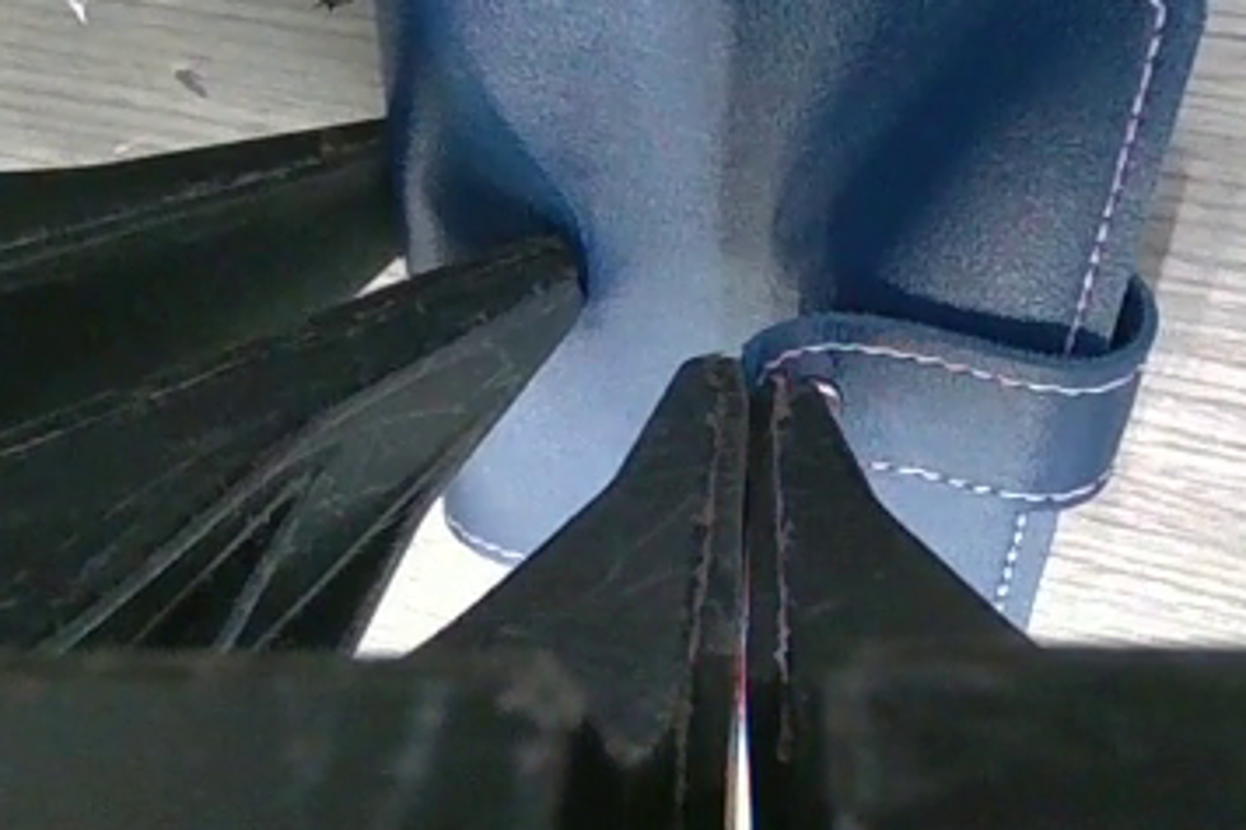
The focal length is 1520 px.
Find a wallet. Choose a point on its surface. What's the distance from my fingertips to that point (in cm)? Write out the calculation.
Where the fingertips would meet: at (750, 402), depth: about 14.9 cm
Wallet: at (789, 40), depth: about 13.6 cm
Forward = object depth - fingertip depth = 13.6 - 14.9 = -1.3 cm
Right of the fingertips: about 0.4 cm
Down from the fingertips: about -3.4 cm
Distance = sqrt(forward^2 + right^2 + down^2) = sqrt((-1.3)^2 + 0.4^2 + (-3.4)^2) = 3.7 cm
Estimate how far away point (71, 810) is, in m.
0.032
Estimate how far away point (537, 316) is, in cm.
15.8
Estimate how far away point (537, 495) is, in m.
0.187
